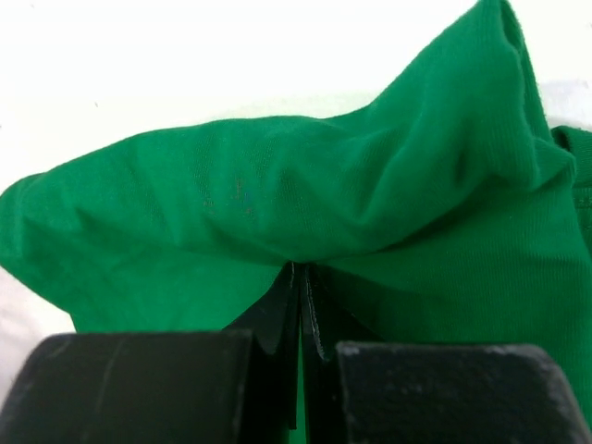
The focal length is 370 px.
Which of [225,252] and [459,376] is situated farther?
[225,252]

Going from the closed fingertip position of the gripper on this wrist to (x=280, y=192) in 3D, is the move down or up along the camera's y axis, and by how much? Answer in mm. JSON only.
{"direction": "up", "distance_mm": 30}

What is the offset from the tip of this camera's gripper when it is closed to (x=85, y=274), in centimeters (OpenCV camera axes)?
(-10.2, 0.4, 2.1)

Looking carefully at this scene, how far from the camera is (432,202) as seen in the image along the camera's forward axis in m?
0.107

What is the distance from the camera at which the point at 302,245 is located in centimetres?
12.8

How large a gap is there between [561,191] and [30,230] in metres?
0.201

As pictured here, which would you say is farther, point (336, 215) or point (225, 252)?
point (225, 252)

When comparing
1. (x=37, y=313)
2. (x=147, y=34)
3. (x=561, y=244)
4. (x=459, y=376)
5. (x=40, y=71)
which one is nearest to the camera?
(x=459, y=376)

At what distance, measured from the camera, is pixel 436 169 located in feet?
0.336

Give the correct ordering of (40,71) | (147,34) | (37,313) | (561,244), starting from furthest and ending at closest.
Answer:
(37,313)
(40,71)
(147,34)
(561,244)

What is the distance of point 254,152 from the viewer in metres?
0.128

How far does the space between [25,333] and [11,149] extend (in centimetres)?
12.5

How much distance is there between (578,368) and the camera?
10.5cm

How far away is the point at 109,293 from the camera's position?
175 millimetres

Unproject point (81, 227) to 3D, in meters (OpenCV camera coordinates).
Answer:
(-0.093, 0.000, 0.151)

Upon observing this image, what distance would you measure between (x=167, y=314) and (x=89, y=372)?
14.4 cm

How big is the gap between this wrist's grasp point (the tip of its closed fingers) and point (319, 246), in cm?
2.7

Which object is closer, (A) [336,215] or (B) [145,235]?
(A) [336,215]

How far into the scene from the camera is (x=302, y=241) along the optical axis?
0.414ft

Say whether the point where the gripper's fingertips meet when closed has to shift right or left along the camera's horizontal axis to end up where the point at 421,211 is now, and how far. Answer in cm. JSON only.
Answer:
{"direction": "right", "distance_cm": 3.7}

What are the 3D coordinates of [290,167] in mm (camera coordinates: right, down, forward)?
(-4, -20, 120)

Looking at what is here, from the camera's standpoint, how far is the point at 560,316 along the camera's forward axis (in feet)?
0.346

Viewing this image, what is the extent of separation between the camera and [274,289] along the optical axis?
0.371 feet

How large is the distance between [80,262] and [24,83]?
136 mm

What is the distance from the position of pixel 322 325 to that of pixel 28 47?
9.90 inches

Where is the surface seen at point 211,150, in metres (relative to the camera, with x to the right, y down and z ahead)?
(-0.034, -0.029, 0.134)
